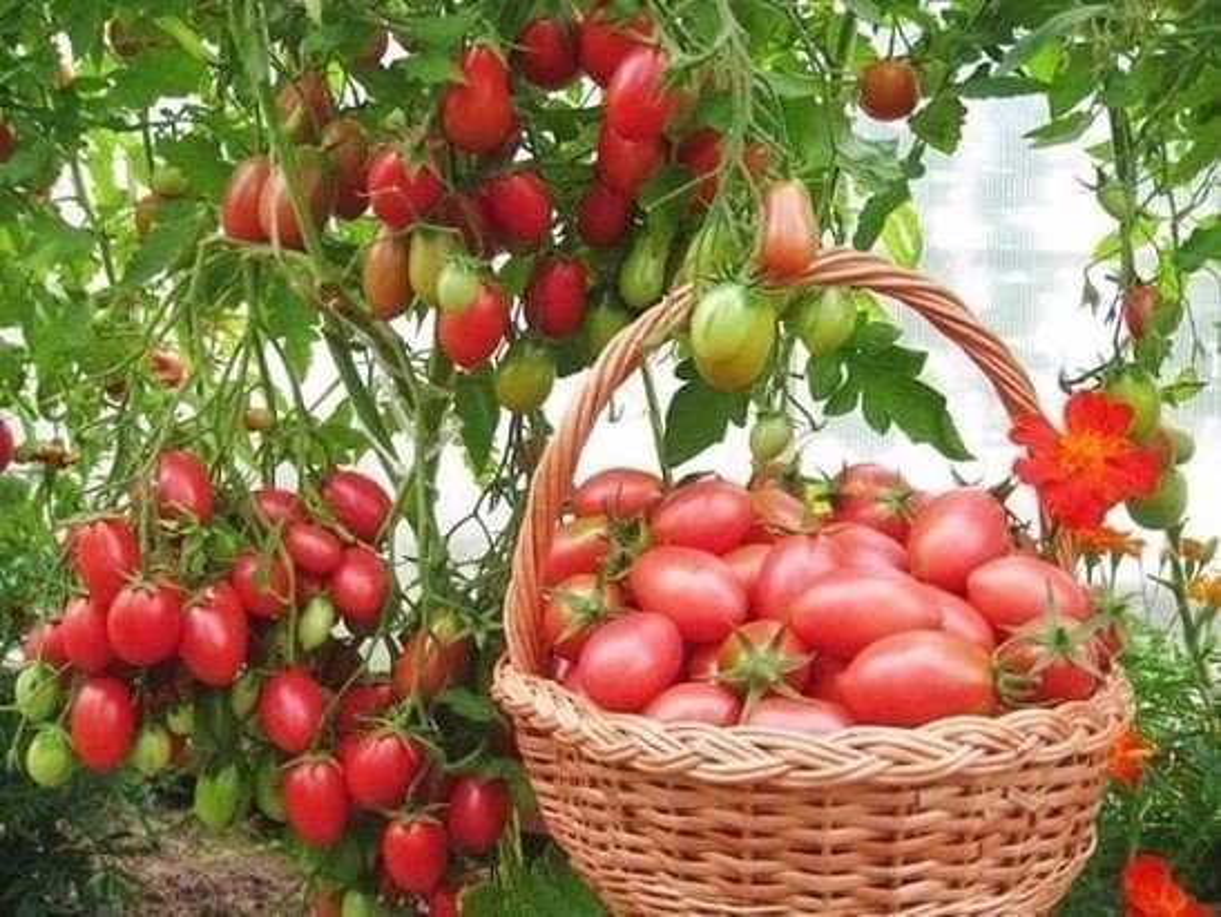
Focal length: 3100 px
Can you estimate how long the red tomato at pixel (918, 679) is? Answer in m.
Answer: 0.06
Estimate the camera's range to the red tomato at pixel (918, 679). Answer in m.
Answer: 1.23
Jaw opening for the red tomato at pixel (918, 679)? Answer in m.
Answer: 0.04
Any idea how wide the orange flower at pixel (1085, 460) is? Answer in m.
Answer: 0.07
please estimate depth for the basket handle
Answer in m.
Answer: 1.32
